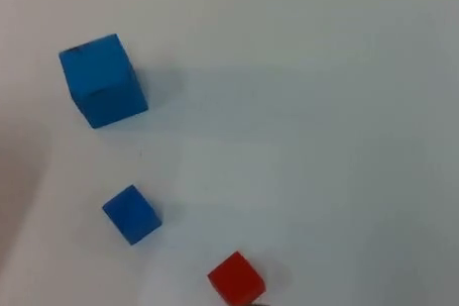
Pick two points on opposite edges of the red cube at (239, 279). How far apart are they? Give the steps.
Real size ≈ 3.0 cm
Opposite edges: (221, 295), (254, 268)
Apparent size = √((254 - 221)² + (295 - 268)²) = 43 px
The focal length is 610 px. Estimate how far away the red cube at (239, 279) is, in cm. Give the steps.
Distance = focal length × real size / apparent size = 610 × 3.0 / 43 = 42.6 cm
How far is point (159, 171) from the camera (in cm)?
51.0
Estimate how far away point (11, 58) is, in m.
0.571
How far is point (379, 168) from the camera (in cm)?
49.9
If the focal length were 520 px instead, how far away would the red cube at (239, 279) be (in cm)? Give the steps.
Distance = focal length × real size / apparent size = 520 × 3.0 / 43 = 36.3 cm
